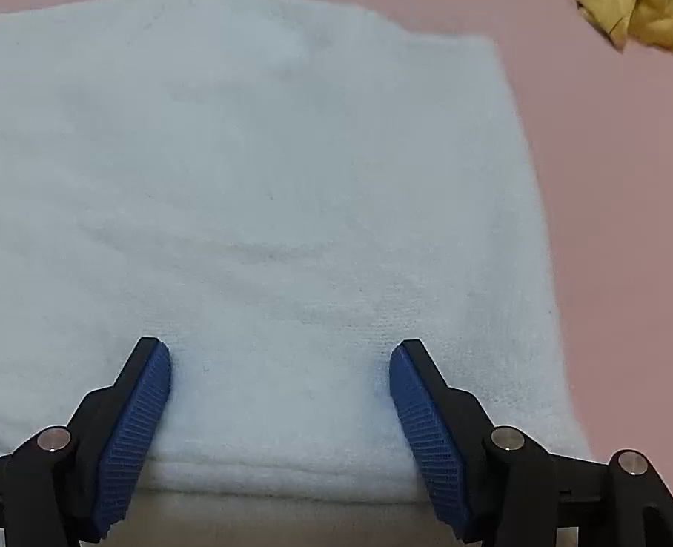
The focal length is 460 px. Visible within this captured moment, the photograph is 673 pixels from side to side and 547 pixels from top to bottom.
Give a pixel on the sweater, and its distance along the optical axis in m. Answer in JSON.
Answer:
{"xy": [161, 198], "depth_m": 0.131}

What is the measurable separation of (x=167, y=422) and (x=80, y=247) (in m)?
0.059

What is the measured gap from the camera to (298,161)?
0.144 m

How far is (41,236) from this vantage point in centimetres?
11.8

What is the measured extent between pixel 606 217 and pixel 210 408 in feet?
0.581

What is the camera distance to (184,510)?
91 mm

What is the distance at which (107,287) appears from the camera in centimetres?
11.4

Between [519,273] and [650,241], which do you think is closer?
[519,273]

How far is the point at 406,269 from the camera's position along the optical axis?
0.422 ft

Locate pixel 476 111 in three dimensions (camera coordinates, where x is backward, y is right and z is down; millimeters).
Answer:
(-160, 55, -60)

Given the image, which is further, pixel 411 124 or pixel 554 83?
pixel 554 83

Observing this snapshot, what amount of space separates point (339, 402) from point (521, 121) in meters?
0.169

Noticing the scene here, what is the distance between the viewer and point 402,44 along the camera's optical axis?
0.180 meters

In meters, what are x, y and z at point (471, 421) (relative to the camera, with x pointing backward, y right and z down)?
(-0.085, 0.028, 0.030)

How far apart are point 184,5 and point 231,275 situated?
0.160 meters

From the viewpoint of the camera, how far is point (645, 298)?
6.13 inches

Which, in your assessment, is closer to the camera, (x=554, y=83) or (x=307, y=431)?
(x=307, y=431)

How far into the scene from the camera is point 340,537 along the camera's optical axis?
0.093m
